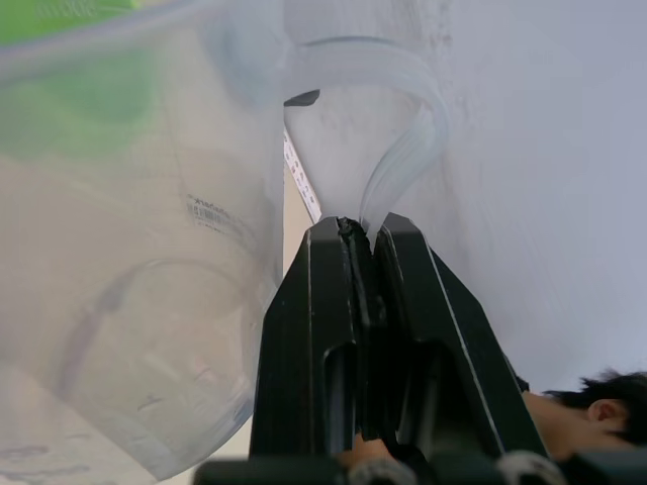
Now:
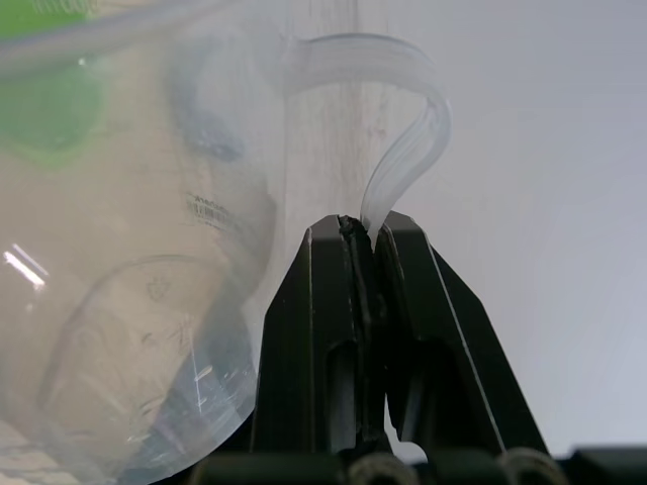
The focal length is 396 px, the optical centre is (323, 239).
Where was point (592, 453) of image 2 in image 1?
on the gripper
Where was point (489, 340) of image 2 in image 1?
on the gripper
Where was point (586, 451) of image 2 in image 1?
on the gripper
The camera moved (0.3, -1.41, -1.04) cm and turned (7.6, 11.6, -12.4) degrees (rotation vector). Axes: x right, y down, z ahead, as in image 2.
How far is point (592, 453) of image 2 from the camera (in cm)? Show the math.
Match in image 1: it moves with the camera, so can't triangulate
Depth ≈ 5.4 cm
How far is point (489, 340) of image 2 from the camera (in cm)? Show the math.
Match in image 1: it moves with the camera, so can't triangulate
Depth ≈ 5.6 cm
